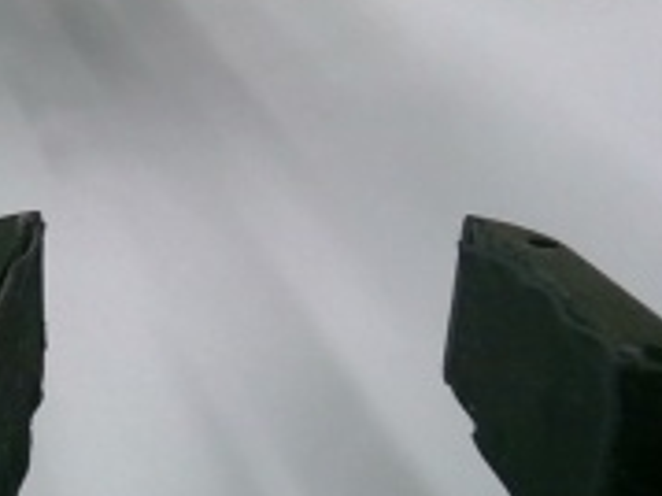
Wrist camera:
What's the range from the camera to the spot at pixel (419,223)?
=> The spot at pixel (419,223) sits about 21.8 centimetres away.
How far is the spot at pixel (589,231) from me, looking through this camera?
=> The camera is 21.3 centimetres from the spot at pixel (589,231).
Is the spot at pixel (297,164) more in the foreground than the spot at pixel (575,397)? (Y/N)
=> N.
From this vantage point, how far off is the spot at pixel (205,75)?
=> It's roughly 25.6 centimetres from the lens.
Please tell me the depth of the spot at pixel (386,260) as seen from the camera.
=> It's 21.3 centimetres away.
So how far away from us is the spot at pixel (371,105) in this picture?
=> About 24.3 centimetres.
